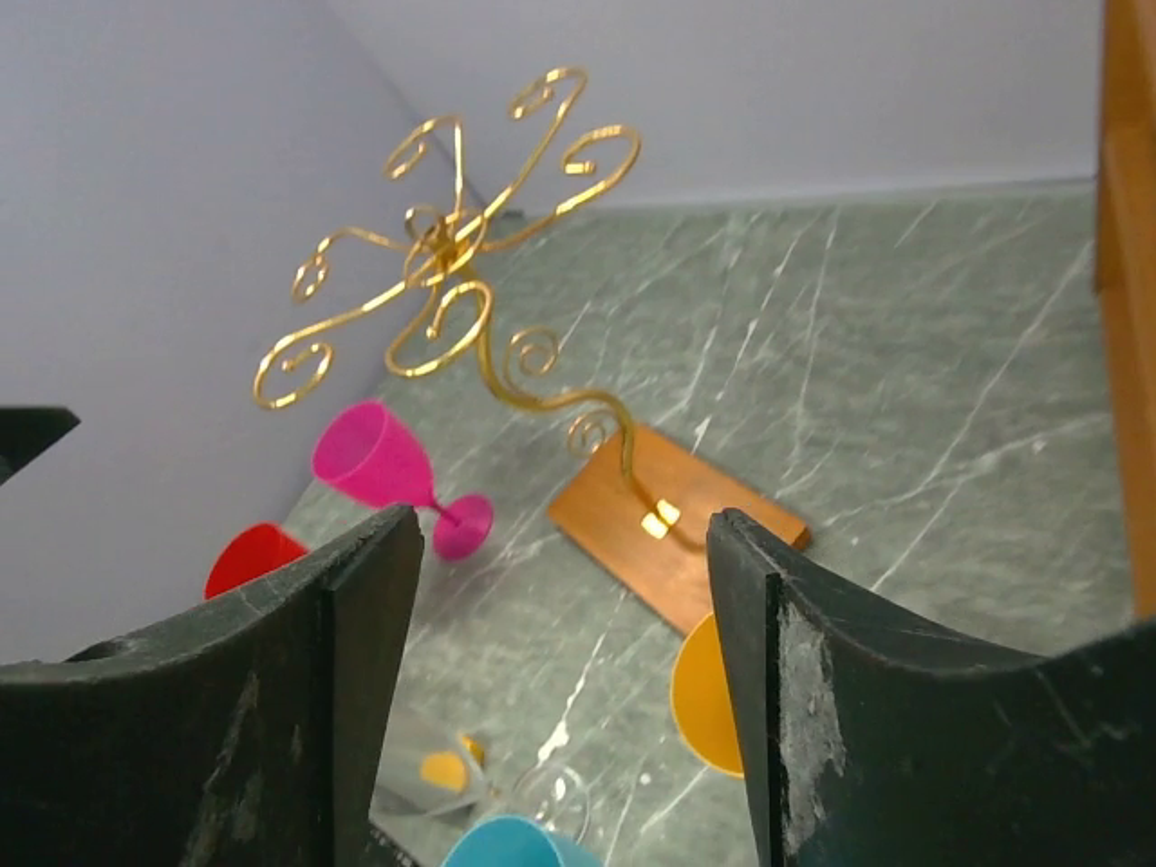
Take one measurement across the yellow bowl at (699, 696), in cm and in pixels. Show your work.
Physical span ≈ 6.1 cm
Edge pixels: (688, 636), (713, 767)
Span in the image = √((713 − 688)² + (767 − 636)²) = 133 px
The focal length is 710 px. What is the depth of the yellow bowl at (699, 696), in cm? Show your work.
Distance = focal length × physical span ÷ span in the image = 710 × 6.1 ÷ 133 = 32.6 cm
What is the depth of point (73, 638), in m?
0.75
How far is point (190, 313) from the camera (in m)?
0.79
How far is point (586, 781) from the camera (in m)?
0.51
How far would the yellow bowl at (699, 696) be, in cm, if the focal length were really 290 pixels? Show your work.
Distance = focal length × physical span ÷ span in the image = 290 × 6.1 ÷ 133 = 13.3 cm
